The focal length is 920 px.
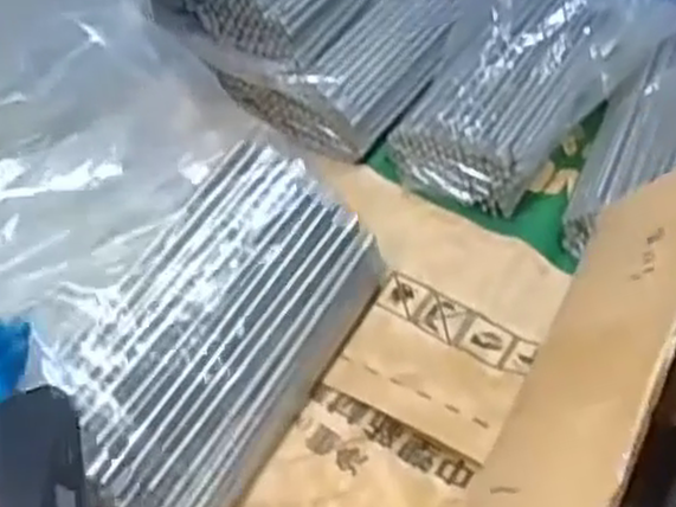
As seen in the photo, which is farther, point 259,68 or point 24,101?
point 259,68

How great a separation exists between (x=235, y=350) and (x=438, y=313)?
165 millimetres

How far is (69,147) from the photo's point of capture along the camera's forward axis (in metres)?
0.56

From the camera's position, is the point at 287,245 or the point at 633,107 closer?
the point at 287,245

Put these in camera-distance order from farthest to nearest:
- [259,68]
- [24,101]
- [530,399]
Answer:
[259,68] > [24,101] > [530,399]

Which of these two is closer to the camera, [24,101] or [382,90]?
[24,101]

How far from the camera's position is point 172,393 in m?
0.54

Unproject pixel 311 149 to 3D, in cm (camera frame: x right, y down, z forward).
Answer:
(-2.1, -8.4, 74.9)

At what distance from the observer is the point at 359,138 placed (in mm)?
727

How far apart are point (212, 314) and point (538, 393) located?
0.20 meters

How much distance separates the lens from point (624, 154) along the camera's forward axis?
0.71m

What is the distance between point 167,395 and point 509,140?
32.2cm

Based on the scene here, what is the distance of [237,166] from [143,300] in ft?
0.39

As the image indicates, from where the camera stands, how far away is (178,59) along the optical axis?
2.033 feet

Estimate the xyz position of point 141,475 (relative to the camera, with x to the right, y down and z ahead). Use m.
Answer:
(-0.111, 0.125, 0.527)

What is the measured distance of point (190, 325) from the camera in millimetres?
559

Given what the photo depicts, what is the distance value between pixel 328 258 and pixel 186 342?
114mm

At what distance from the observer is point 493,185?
706 mm

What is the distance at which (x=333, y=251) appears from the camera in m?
0.62

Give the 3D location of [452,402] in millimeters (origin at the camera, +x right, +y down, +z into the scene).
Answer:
(76, 98, 607)

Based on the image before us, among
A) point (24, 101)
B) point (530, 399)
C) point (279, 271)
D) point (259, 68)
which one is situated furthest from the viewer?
point (259, 68)

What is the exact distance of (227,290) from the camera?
0.57m

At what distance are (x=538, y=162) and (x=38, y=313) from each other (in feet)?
1.26
